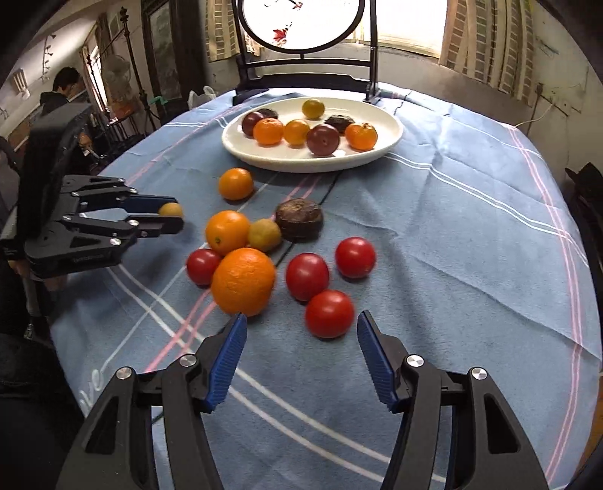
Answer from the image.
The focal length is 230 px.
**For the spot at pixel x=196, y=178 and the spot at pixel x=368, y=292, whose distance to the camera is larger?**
Of the spot at pixel x=196, y=178 and the spot at pixel x=368, y=292, the one farther from the camera is the spot at pixel x=196, y=178.

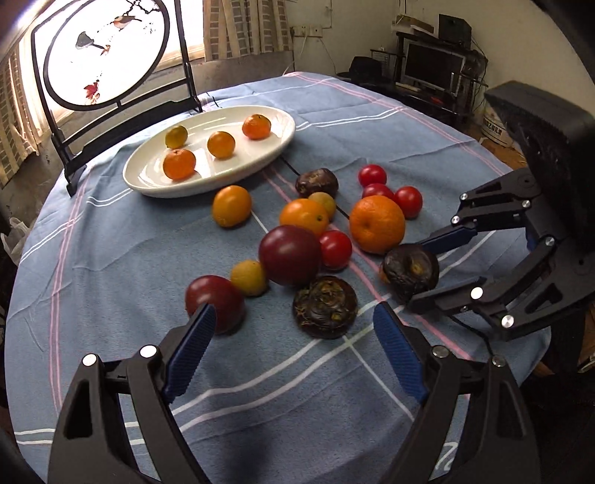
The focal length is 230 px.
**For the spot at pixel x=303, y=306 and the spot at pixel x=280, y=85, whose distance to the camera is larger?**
Of the spot at pixel x=303, y=306 and the spot at pixel x=280, y=85, the one farther from the camera is the spot at pixel x=280, y=85.

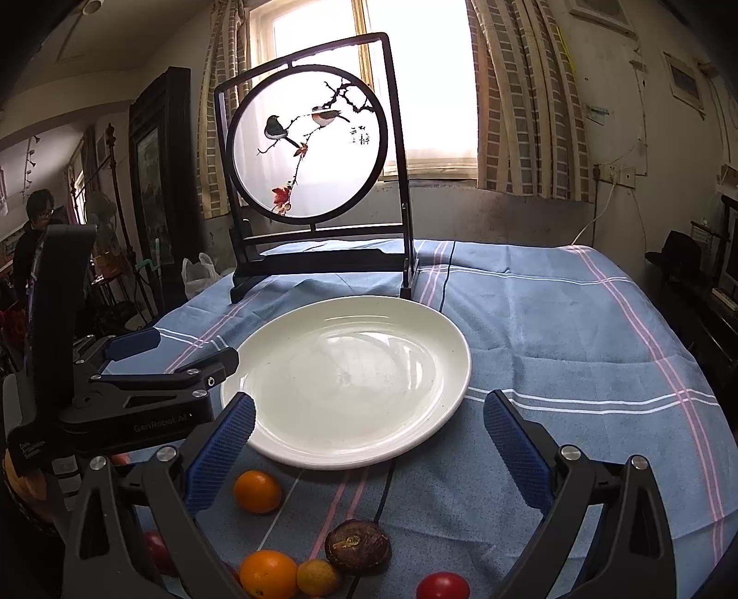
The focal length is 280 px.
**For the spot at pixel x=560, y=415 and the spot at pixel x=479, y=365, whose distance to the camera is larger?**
Of the spot at pixel x=560, y=415 and the spot at pixel x=479, y=365, the one farther from the camera is the spot at pixel x=479, y=365.

